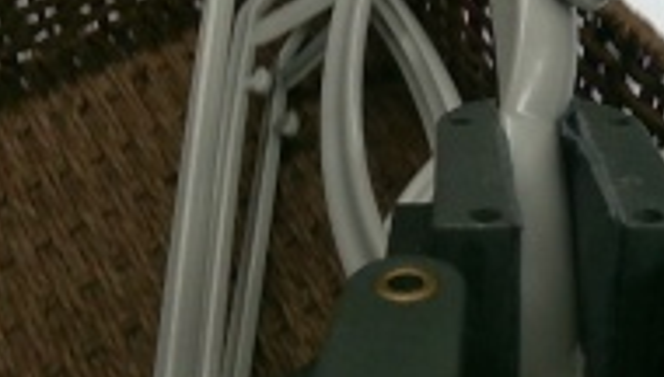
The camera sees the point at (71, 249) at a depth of 29.0 cm.
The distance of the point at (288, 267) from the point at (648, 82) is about 14.6 cm.
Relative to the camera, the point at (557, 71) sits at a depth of 9.5 cm.
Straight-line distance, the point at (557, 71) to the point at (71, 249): 23.1 cm.
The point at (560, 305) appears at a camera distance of 8.9 cm.
